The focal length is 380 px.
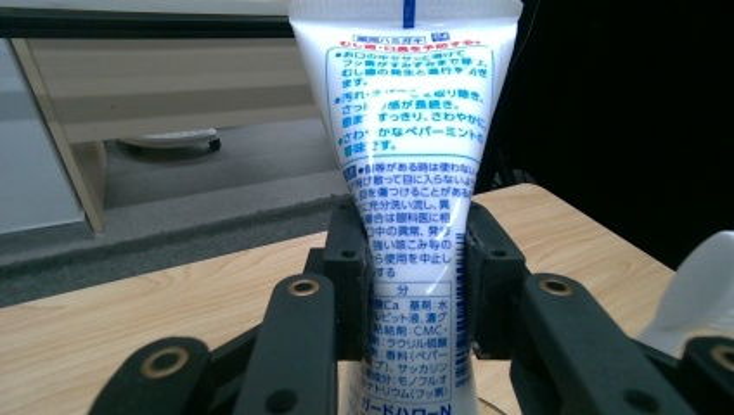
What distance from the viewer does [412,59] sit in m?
0.090

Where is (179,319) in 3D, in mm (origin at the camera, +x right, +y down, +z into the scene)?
(-157, 93, 311)

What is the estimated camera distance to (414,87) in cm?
8.9

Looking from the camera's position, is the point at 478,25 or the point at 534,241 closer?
the point at 478,25

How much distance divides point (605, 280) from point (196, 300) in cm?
41.1

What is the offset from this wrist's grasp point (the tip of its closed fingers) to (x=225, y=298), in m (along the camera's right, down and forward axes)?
(-0.136, 0.073, 0.221)

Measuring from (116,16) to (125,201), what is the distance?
77.0 cm

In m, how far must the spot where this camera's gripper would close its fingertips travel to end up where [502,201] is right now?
0.438

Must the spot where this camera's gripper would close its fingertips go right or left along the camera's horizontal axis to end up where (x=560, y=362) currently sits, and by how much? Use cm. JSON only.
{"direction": "right", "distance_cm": 1.9}

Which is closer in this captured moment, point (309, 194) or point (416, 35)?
point (416, 35)

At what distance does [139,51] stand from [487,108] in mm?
1194

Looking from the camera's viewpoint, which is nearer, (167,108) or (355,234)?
(355,234)

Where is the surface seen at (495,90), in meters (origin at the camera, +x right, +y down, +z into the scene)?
(0.032, -0.029, 0.093)

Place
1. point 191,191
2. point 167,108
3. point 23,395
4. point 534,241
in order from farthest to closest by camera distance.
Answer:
point 191,191 > point 167,108 > point 534,241 > point 23,395

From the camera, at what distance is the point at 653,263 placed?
0.434 m

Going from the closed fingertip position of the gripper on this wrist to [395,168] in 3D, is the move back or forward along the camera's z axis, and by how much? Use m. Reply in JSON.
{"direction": "back", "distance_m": 0.025}

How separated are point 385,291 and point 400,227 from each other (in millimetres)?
15

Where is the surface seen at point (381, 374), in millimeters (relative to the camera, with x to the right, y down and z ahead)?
(3, 38, 86)

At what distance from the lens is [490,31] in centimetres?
9.2

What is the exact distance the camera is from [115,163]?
1.548m

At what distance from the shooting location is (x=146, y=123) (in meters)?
1.123

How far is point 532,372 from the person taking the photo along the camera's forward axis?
7.0cm

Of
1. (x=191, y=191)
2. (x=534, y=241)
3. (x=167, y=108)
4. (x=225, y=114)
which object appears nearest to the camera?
(x=534, y=241)

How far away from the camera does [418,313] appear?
0.086 m

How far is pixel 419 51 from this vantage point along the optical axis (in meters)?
0.090

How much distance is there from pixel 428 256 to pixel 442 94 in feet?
0.126

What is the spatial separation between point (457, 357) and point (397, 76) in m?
0.067
